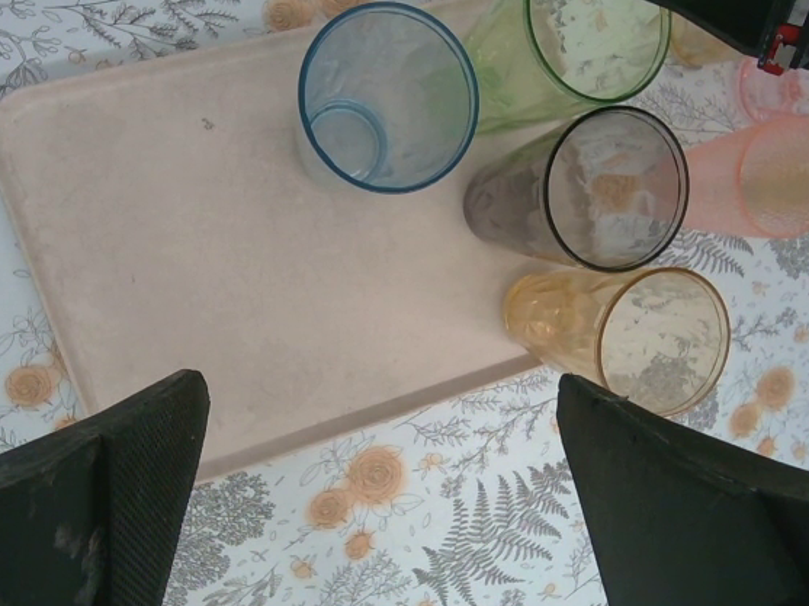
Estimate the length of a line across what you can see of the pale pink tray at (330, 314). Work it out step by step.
Real size ~ 27.3 cm
Edges: (228, 46), (355, 428)
Apparent size = sqrt((355 - 228)**2 + (428 - 46)**2) = 403 px
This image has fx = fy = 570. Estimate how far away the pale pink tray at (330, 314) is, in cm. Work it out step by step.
Depth = focal length * real size / apparent size = 570 * 27.3 / 403 = 38.6 cm
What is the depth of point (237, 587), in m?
0.414
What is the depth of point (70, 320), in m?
0.364
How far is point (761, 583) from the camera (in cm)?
6.8
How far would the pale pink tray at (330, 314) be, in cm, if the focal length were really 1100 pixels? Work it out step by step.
Depth = focal length * real size / apparent size = 1100 * 27.3 / 403 = 74.5 cm
